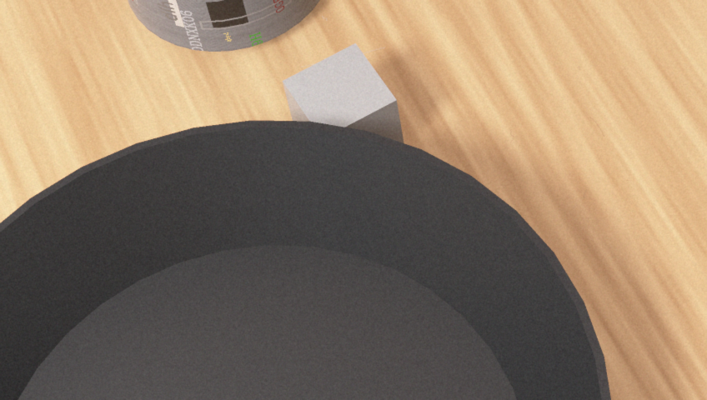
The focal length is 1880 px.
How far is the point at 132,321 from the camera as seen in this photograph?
672 millimetres

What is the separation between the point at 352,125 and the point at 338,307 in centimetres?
6.6

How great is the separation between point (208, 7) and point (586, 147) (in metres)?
0.151

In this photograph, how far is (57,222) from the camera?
0.661 m

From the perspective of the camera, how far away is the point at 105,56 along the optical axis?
2.439 ft

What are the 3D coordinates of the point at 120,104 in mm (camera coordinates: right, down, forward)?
(-91, -37, 730)

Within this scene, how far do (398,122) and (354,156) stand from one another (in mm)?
38

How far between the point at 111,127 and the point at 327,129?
10.8 cm

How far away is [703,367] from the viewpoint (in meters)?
0.640

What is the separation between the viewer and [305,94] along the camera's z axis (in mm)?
683

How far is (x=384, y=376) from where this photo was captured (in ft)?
2.127

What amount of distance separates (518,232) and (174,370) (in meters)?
0.132

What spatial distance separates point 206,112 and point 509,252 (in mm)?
151

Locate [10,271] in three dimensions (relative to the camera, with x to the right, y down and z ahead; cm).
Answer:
(-12.0, 2.5, 65.5)

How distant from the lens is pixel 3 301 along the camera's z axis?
2.148 ft

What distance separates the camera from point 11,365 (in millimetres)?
659

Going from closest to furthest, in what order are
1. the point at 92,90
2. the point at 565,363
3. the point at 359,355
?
1. the point at 565,363
2. the point at 359,355
3. the point at 92,90

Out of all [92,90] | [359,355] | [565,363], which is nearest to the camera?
[565,363]

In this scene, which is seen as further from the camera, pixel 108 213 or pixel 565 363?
pixel 108 213

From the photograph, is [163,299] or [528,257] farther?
[163,299]

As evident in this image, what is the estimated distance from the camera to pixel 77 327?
0.673 meters

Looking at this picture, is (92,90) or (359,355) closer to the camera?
(359,355)

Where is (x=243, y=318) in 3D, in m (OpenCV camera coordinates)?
(-0.039, 0.042, 0.667)
